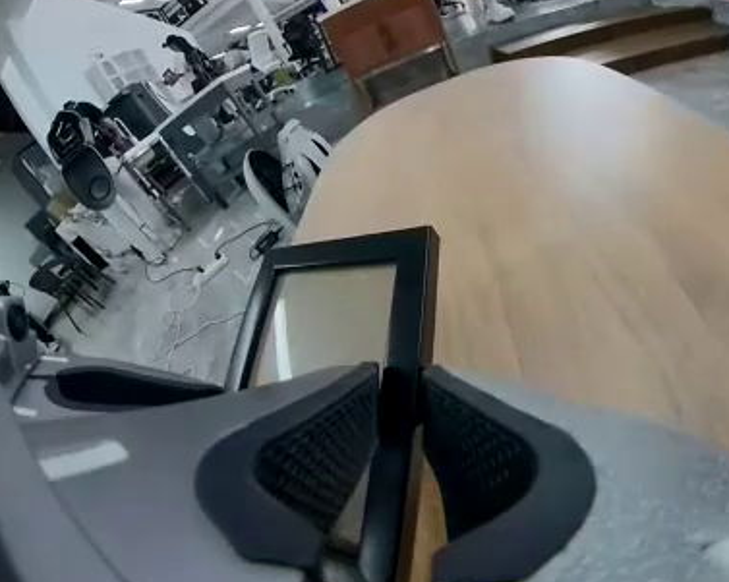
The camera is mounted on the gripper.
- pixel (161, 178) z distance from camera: 246 centimetres
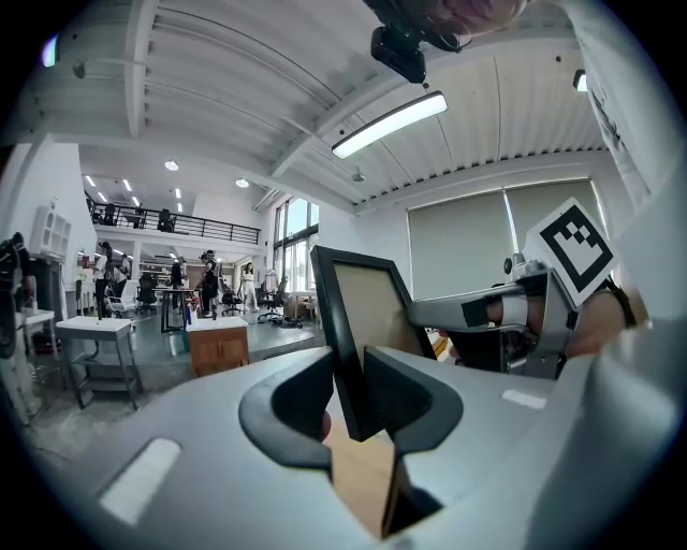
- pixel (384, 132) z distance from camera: 119 centimetres
